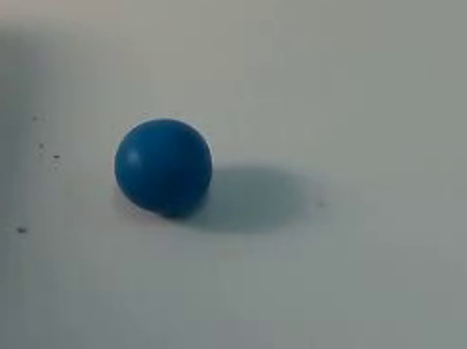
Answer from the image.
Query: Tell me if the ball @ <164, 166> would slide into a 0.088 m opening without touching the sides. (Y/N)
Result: Y
